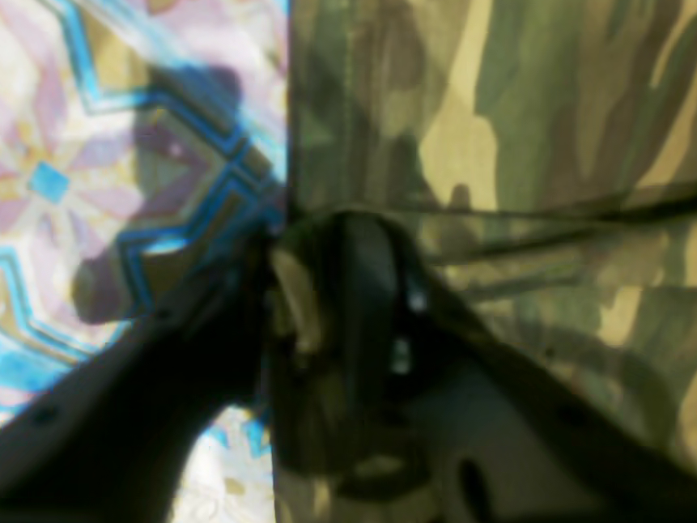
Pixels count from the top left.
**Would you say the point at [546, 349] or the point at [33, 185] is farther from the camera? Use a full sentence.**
Comparing how far the point at [546, 349] and the point at [33, 185] are from the camera, the farther is the point at [546, 349].

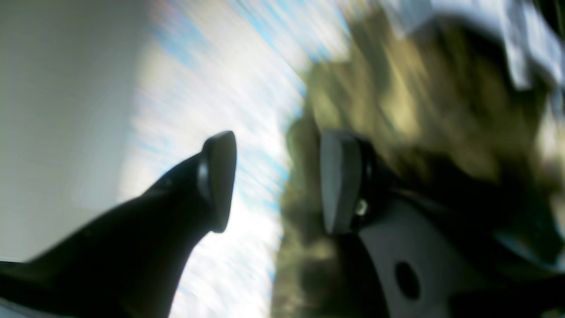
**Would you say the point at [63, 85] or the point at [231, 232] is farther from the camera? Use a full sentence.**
Comparing how far the point at [63, 85] and the point at [231, 232] are from the camera, the farther is the point at [63, 85].

